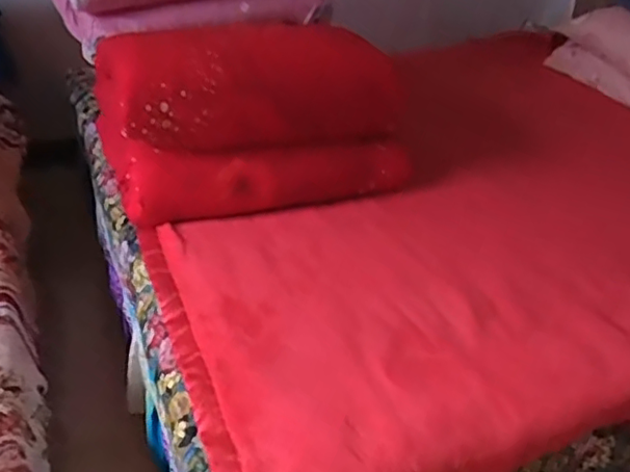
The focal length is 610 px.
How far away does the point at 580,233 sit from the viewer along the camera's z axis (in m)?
1.460

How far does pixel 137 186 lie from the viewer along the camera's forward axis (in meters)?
1.207

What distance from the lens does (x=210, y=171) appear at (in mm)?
1238

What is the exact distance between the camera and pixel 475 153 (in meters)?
1.539

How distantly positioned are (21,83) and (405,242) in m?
1.677

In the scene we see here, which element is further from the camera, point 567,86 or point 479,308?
point 567,86

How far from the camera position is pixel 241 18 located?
1.507 metres

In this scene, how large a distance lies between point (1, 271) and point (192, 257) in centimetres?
45.3

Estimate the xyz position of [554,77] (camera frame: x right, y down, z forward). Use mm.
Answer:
(917, -607, 2344)

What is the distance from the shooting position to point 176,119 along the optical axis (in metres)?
1.157

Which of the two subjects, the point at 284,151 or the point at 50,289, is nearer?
the point at 284,151

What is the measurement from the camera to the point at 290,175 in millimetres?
1298

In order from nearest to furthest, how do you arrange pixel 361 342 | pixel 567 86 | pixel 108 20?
pixel 361 342
pixel 108 20
pixel 567 86

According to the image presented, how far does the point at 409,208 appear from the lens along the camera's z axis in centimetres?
139.1

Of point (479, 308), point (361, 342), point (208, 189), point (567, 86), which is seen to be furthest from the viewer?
point (567, 86)

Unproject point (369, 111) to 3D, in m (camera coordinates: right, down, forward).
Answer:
(0.136, -0.309, 1.524)

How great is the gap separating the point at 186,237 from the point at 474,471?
67.7 centimetres

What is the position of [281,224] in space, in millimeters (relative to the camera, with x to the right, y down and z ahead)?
(-71, -25, 1280)

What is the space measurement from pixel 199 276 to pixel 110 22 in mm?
679

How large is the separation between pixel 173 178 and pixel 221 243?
0.534ft

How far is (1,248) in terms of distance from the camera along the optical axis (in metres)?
1.367

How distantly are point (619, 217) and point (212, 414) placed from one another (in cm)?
111.0
